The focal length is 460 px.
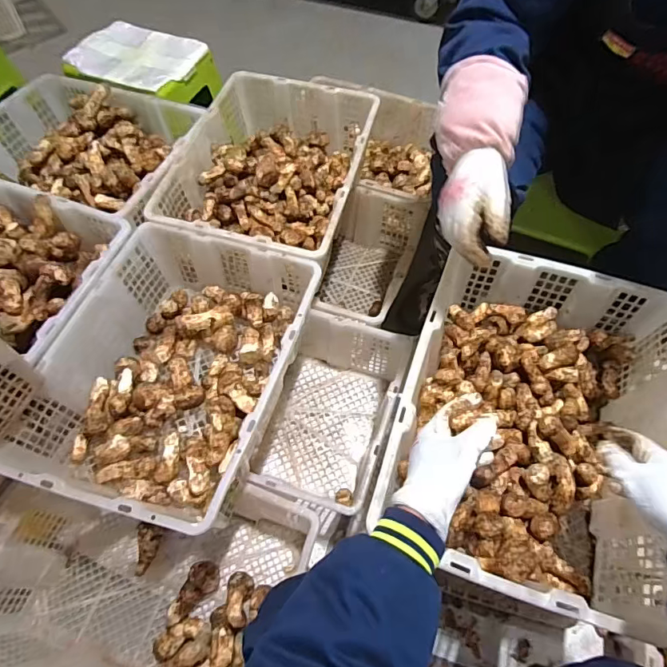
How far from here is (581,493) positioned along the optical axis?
680mm

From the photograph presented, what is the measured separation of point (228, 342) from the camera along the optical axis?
88.1cm

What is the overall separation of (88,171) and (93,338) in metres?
0.451

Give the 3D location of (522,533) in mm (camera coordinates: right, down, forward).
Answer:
(258, 273, 610)

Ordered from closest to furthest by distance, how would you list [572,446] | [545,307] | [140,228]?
[572,446], [545,307], [140,228]

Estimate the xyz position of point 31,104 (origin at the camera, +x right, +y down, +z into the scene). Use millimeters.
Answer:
(-744, -565, 1175)

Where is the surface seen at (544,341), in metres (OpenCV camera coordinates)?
(0.356, 0.014, 0.758)

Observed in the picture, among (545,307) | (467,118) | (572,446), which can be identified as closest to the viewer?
(467,118)

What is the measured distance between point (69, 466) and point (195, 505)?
0.255m

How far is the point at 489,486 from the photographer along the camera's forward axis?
66.0 centimetres

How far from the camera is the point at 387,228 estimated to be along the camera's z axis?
47.59 inches

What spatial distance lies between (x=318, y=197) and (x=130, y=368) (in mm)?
521

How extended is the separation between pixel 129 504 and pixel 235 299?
0.406 metres

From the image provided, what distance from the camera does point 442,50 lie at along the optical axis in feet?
2.197

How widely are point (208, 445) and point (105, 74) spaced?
98.1cm

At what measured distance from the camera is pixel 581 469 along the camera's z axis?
680 mm

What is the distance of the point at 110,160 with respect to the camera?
1.049 m

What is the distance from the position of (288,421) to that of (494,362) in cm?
46.9

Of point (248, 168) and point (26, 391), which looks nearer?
point (26, 391)

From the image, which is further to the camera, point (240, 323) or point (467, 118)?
point (240, 323)

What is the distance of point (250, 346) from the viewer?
0.887 metres

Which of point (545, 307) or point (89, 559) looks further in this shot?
point (89, 559)

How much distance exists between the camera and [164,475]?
76.9 cm
